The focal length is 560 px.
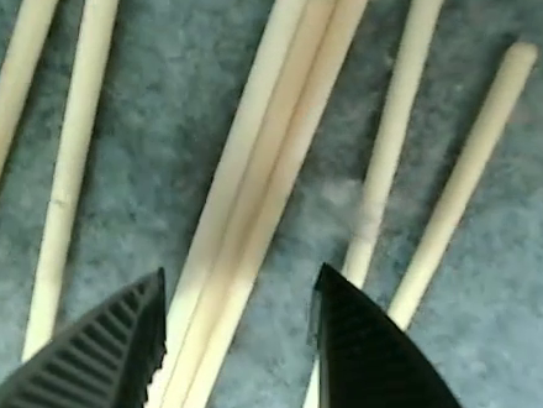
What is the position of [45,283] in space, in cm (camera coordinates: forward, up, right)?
(15.5, -2.3, -6.5)

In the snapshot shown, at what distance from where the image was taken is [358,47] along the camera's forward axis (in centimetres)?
13.9

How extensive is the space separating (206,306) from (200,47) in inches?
2.84

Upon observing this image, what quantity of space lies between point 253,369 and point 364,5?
4.26 inches

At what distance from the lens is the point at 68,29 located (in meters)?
0.135

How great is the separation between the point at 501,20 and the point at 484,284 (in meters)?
0.072

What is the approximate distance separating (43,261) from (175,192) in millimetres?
42

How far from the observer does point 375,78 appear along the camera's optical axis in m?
0.142

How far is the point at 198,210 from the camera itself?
0.154 m

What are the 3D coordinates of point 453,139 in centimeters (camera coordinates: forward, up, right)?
(14.7, 1.7, 4.6)

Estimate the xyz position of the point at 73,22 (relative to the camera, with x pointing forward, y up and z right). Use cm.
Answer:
(13.5, 4.5, -4.9)

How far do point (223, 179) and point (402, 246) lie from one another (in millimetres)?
53

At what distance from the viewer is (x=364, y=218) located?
155 mm

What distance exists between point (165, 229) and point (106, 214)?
17 millimetres

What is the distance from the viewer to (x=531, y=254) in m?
0.162

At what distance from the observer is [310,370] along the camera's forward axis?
175 mm

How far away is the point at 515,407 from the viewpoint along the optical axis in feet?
0.599

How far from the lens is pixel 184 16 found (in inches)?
5.30
